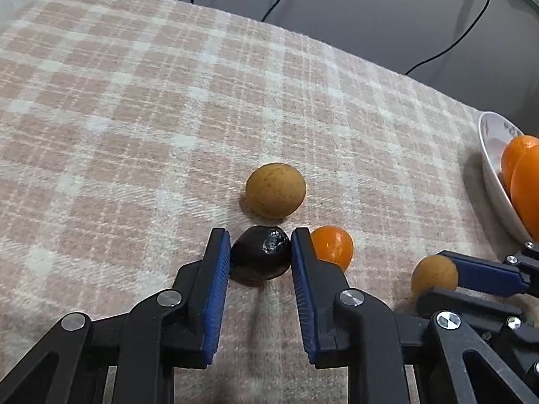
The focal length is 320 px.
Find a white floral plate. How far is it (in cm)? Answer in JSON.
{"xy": [496, 130], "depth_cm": 26.9}
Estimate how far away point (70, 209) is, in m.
0.120
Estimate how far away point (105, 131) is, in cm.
15.0
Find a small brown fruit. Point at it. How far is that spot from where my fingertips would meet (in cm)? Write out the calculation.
Where the fingertips would meet: pixel (260, 239), depth ≈ 13.1 cm
Small brown fruit: pixel (276, 188), depth ≈ 13.9 cm
Forward = object depth - fingertip depth = 13.9 - 13.1 = 0.8 cm
Right of the fingertips ≈ 0.7 cm
Down from the fingertips ≈ -2.0 cm
Total distance = sqrt(forward^2 + right^2 + down^2) = sqrt(0.8^2 + 0.7^2 + (-2.0)^2) = 2.3 cm
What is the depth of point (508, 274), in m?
0.122
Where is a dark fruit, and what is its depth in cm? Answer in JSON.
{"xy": [262, 254], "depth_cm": 11.7}
